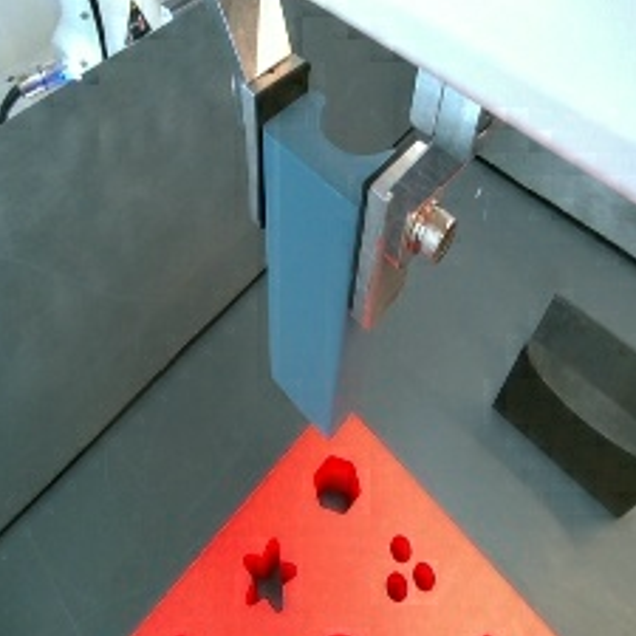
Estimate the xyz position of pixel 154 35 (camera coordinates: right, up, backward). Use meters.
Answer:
(-0.151, 0.196, -0.404)

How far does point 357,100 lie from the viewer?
54.7 cm

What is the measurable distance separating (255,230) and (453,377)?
0.767 ft

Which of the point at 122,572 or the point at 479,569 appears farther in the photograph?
the point at 122,572

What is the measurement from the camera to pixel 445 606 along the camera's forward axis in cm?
29.3

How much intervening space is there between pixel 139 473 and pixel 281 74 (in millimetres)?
328

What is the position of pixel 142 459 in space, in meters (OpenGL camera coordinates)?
(-0.158, -0.096, -0.387)

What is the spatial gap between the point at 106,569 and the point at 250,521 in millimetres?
132

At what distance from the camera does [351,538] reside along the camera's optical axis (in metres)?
0.31

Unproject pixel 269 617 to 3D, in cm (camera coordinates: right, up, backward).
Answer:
(-3.2, -14.9, -28.5)

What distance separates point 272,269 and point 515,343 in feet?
1.21

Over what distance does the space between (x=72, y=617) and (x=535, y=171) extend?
59.5 centimetres

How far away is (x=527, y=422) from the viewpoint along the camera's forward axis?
39.9cm

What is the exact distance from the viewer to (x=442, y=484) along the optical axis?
385 mm

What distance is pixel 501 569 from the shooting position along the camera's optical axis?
0.35 m

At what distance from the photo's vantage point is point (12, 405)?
1.137ft

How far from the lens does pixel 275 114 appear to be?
137 millimetres

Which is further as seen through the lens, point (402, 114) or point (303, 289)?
point (402, 114)

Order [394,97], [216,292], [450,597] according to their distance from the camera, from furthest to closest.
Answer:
[394,97] → [216,292] → [450,597]

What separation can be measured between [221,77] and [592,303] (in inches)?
16.79

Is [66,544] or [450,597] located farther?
[66,544]

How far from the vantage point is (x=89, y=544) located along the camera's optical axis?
13.81 inches

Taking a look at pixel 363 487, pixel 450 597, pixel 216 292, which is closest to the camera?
pixel 450 597
